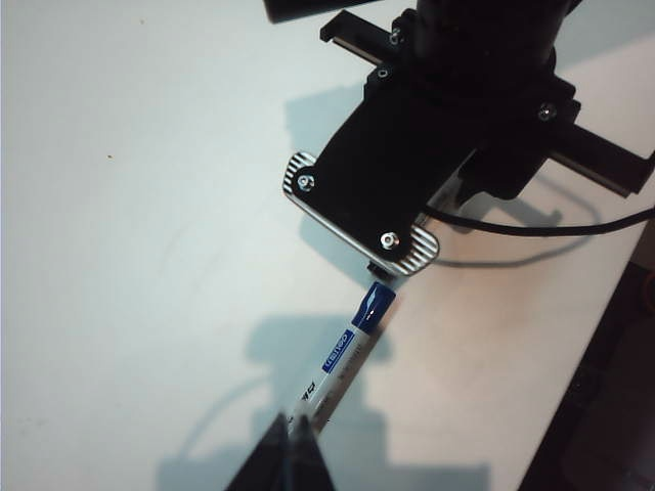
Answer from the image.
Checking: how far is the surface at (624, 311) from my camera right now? About 87.7 cm.
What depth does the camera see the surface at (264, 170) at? About 33.7 cm.
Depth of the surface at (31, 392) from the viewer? About 31.8 cm.
